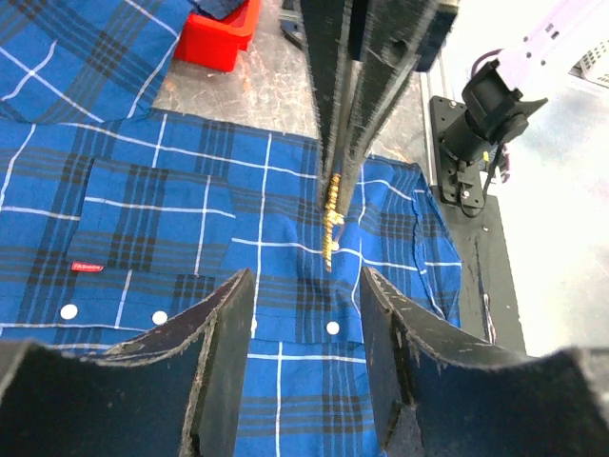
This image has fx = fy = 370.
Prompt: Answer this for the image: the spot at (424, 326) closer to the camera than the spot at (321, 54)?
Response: yes

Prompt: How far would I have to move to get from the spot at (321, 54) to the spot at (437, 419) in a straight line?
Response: 12.2 centimetres

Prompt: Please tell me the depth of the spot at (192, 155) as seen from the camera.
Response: 43.6 centimetres

